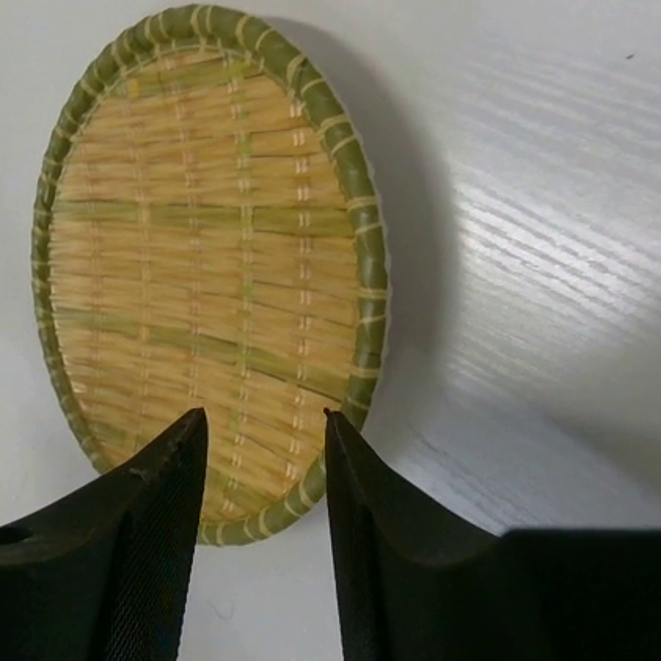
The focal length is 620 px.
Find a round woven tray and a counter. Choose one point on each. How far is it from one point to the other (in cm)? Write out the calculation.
Round woven tray: pixel (206, 286), depth ≈ 21.5 cm
Counter: pixel (558, 208), depth ≈ 14.4 cm
Difference in the image plane ≈ 9.2 cm
Depth difference = 21.5 - 14.4 = 7.1 cm
Straight-line distance = √(difference in the image plane² + depth difference²) = √(9.2² + 7.1²) = 11.6 cm
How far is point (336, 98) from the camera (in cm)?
15.7
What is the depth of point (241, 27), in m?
0.172
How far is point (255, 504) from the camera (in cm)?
19.5
